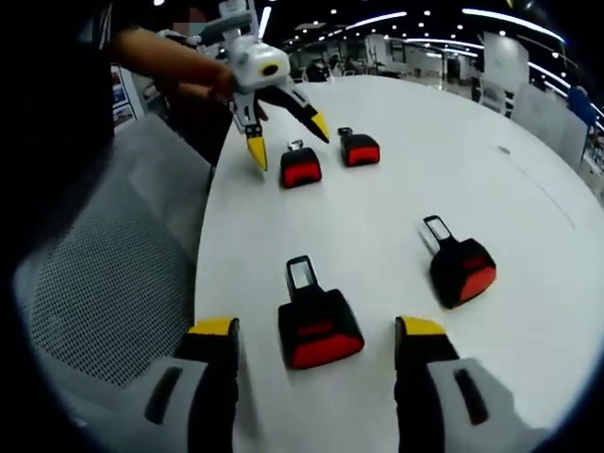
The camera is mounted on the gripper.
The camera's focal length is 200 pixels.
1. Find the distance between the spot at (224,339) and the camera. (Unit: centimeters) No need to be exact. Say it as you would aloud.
Eight centimetres.
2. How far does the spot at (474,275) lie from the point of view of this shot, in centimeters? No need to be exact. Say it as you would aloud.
Ten centimetres.
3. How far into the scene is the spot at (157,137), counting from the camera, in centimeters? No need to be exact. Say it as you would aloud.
Twenty-three centimetres.
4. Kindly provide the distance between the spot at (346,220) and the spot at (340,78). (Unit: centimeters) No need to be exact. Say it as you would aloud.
One hundred sixty centimetres.
